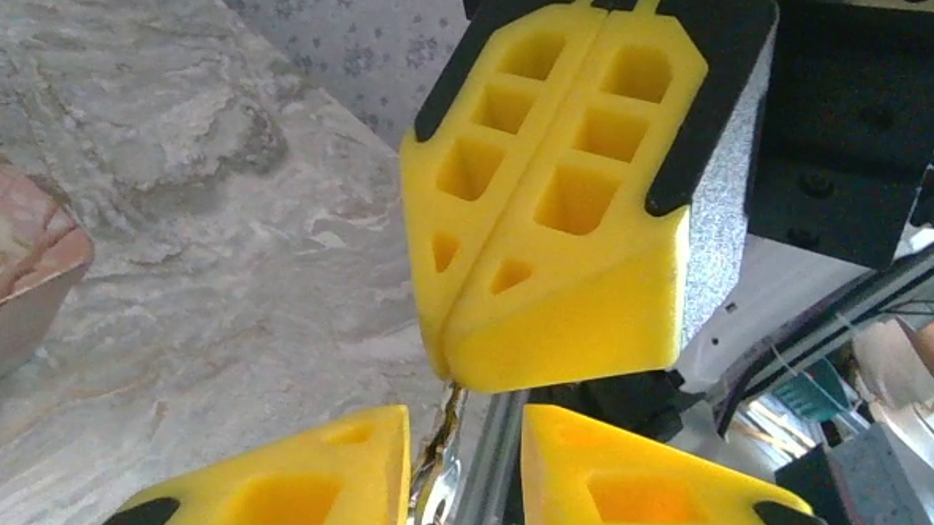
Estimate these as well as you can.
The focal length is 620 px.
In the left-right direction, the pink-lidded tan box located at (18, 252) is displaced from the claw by 197 millimetres to the left.
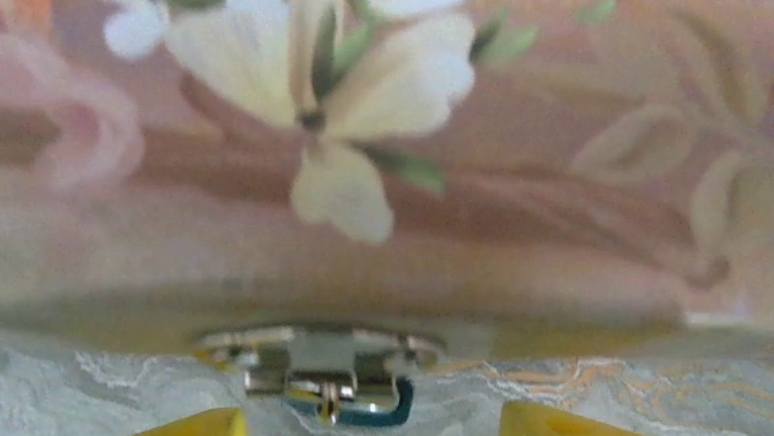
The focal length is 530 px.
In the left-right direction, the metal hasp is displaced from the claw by 5 millimetres to the left.
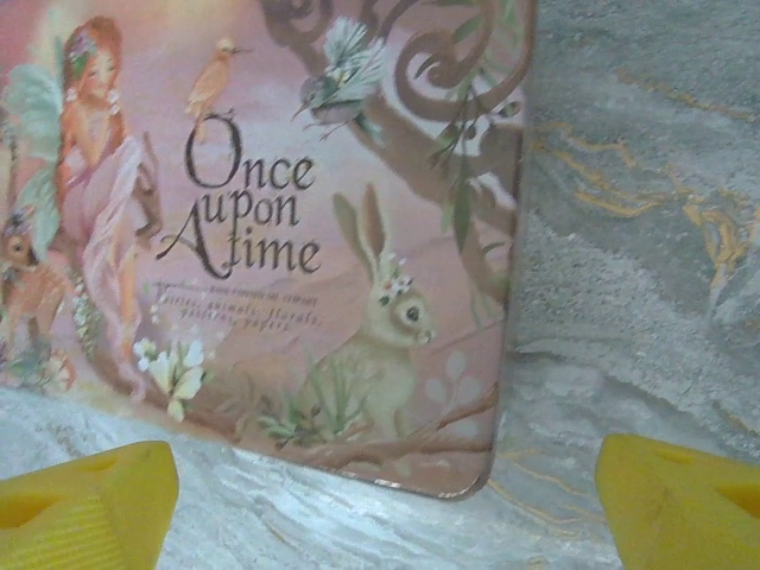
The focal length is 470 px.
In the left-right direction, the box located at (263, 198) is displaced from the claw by 43 millimetres to the left.
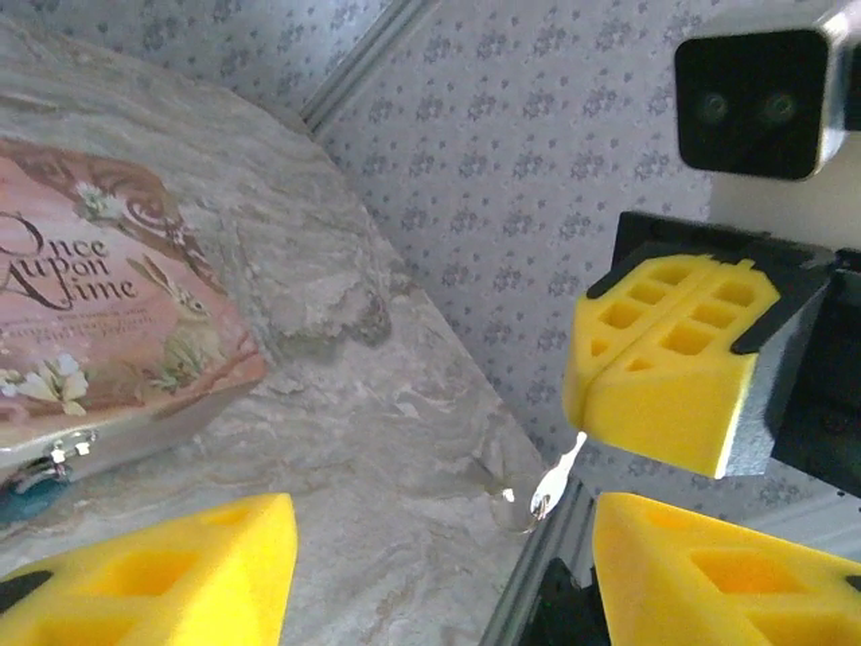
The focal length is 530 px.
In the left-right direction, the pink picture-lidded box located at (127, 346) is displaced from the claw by 163 millimetres to the left.
